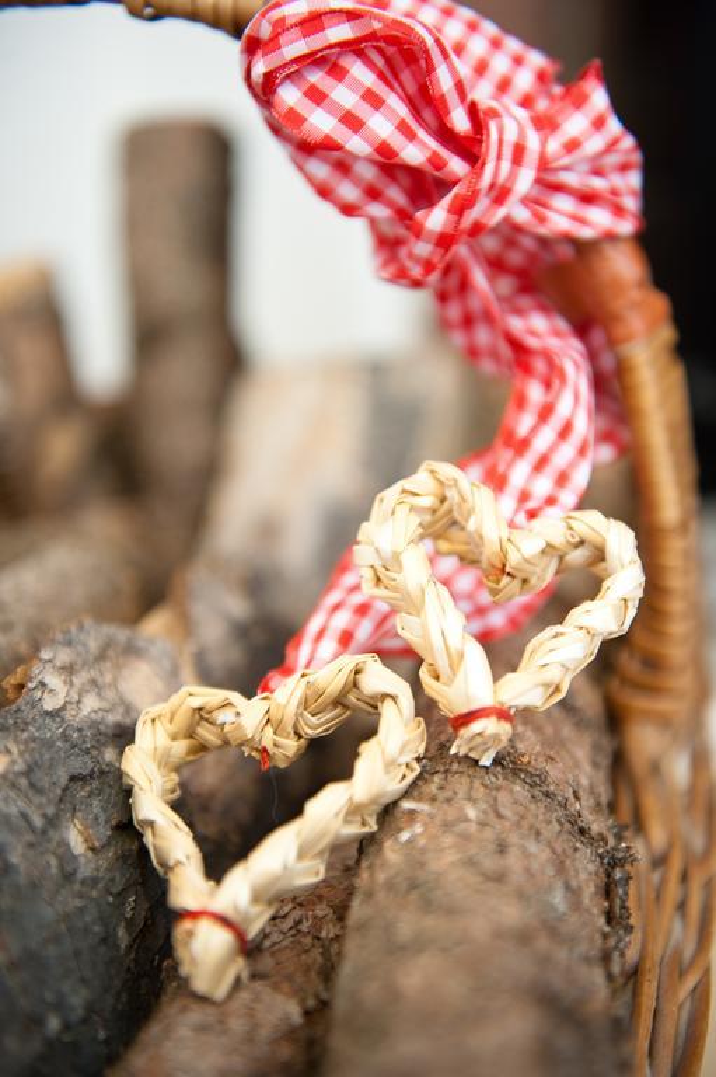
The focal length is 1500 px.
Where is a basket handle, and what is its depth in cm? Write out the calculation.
Pixel: (656, 474)
Opposite edges: (618, 243), (681, 722)
Size in the image = √((681 - 618)² + (722 - 243)²) = 483 px
Real size ≈ 13.9 cm
Distance = focal length · real size / size in the image = 1500 · 13.9 / 483 = 43.2 cm
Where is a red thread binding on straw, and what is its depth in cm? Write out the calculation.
Pixel: (216, 920)
Opposite edges: (185, 909), (247, 940)
Size in the image = √((247 - 185)² + (940 - 909)²) = 69 px
Real size ≈ 1.5 cm
Distance = focal length · real size / size in the image = 1500 · 1.5 / 69 = 32.6 cm
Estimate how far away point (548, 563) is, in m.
0.363
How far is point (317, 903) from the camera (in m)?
0.354
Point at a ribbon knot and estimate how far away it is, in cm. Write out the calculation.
Pixel: (465, 198)
Opposite edges: (390, 279), (535, 122)
Size in the image = √((535 - 390)² + (279 - 122)²) = 214 px
Real size ≈ 5.3 cm
Distance = focal length · real size / size in the image = 1500 · 5.3 / 214 = 37.1 cm
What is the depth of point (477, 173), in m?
0.363
